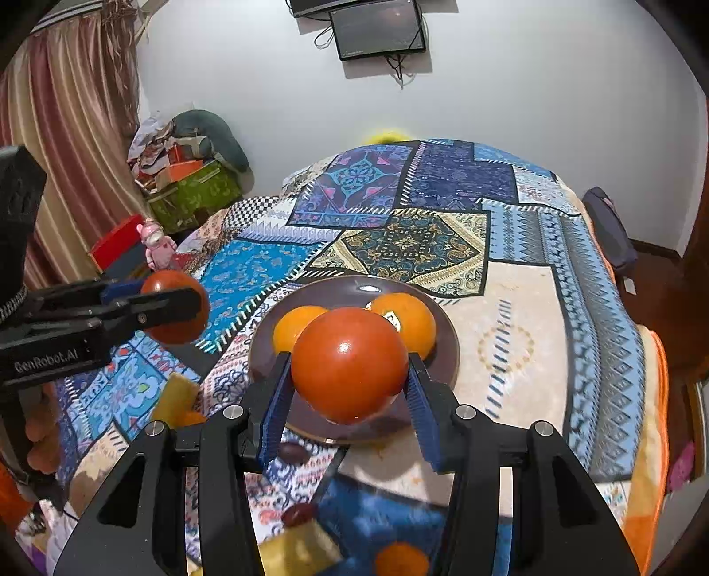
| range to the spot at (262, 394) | 85 millimeters |
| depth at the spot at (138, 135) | 1244 millimeters |
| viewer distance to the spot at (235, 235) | 894 millimeters |
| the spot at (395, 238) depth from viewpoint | 406 millimeters |
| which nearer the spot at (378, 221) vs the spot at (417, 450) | The spot at (417, 450) |
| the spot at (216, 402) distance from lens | 226 millimeters |
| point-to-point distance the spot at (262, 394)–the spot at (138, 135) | 2154 millimeters |
